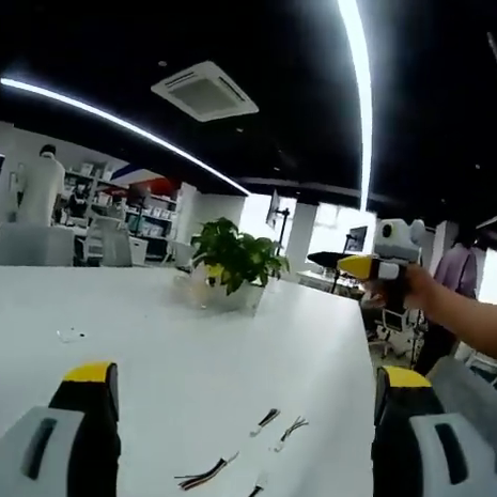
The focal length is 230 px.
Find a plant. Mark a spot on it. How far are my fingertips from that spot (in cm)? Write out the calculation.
Where the fingertips would meet: pixel (245, 351), depth ≈ 12.4 cm
Plant: pixel (237, 257), depth ≈ 82.0 cm
Forward = object depth - fingertip depth = 82.0 - 12.4 = 69.6 cm
Right of the fingertips ≈ -4.2 cm
Down from the fingertips ≈ -7.6 cm
Distance = √(forward² + right² + down²) = √(69.6² + (-4.2)² + (-7.6)²) = 70.1 cm
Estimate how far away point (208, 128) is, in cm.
329.9
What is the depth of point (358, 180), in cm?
395.6
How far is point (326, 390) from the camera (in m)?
0.40
